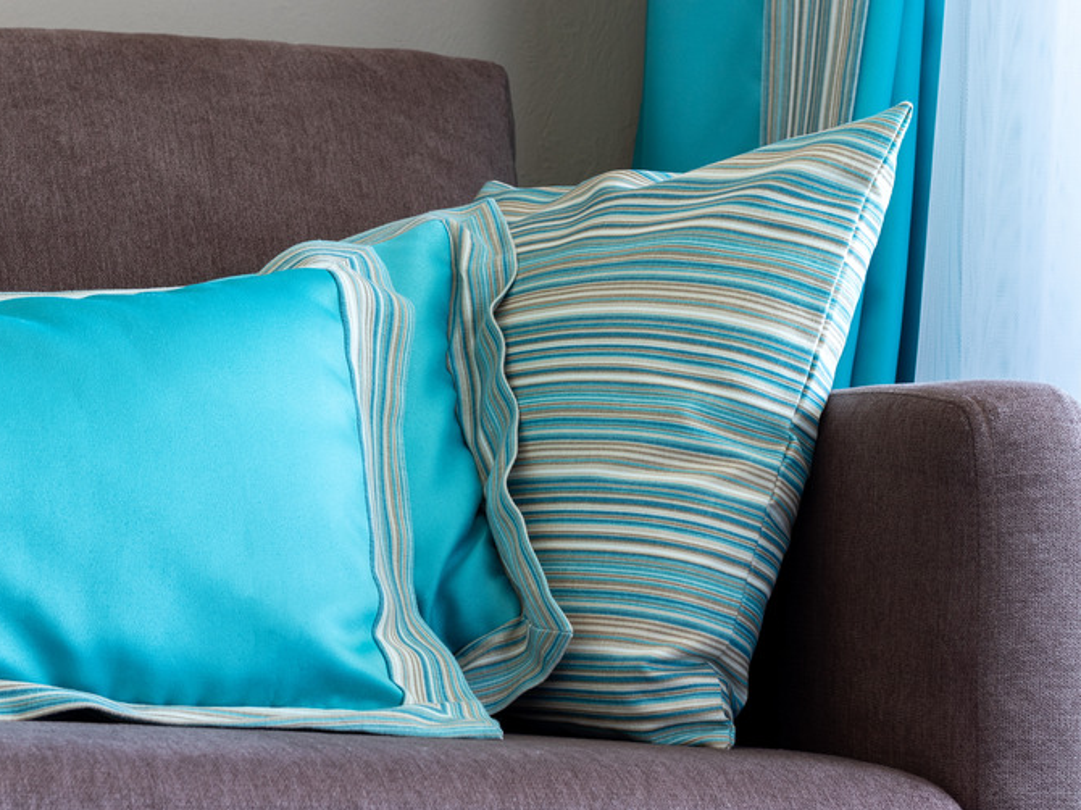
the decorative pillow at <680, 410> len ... 0.42 metres
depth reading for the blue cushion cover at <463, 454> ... 1.44 metres
